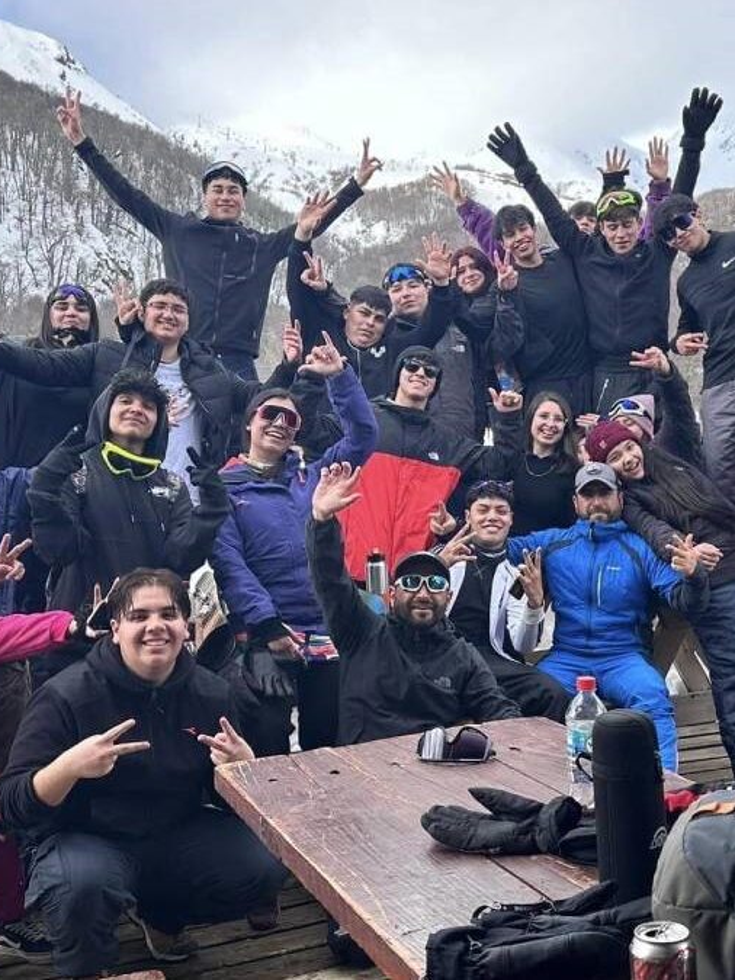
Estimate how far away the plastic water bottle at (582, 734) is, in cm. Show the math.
Endpoints: (591, 676), (574, 799)
Real size ≈ 30.3 cm
Size in the image = √((591 − 574)² + (799 − 676)²) = 124 px
Focal length ≈ 960 px
Distance = focal length × real size / size in the image = 960 × 30.3 / 124 = 234.6 cm
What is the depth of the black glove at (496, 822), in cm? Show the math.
Endpoints: (422, 814), (582, 829)
Real size ≈ 33.5 cm
Size in the image = √((582 − 422)² + (829 − 814)²) = 161 px
Distance = focal length × real size / size in the image = 960 × 33.5 / 161 = 199.8 cm
